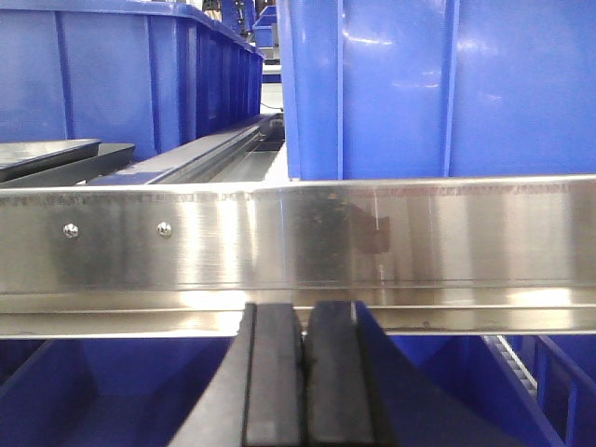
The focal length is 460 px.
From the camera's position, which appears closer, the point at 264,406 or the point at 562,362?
the point at 264,406

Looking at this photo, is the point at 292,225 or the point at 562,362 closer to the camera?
the point at 292,225

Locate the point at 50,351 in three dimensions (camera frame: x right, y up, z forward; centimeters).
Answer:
(-41.4, -23.9, 78.3)

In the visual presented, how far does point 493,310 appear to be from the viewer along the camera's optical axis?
0.920 feet

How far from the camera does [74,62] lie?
50.2cm

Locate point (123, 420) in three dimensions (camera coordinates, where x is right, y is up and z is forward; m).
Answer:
(-0.320, -0.390, 0.858)

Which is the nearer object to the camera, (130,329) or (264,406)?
(264,406)

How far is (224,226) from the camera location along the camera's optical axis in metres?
0.27

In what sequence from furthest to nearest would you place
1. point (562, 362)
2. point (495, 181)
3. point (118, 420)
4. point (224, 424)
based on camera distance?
point (118, 420) → point (562, 362) → point (495, 181) → point (224, 424)

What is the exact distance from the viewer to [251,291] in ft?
0.92

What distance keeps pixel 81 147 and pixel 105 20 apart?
5.87 inches

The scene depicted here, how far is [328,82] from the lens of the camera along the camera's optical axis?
284 millimetres

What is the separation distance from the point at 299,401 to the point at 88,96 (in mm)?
517

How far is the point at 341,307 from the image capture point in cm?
10.8

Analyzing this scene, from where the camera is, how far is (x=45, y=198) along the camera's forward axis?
269mm

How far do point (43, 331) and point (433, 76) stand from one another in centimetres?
28.8

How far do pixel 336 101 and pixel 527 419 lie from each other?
1.939ft

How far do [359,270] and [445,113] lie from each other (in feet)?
0.36

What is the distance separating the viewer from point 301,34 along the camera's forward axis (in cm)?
27.5

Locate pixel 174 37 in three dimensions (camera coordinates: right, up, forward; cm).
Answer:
(-13.2, 18.7, 50.0)

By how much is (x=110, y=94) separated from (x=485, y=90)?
0.40 m

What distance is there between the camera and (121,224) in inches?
10.76

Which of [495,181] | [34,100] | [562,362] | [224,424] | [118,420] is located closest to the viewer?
[224,424]
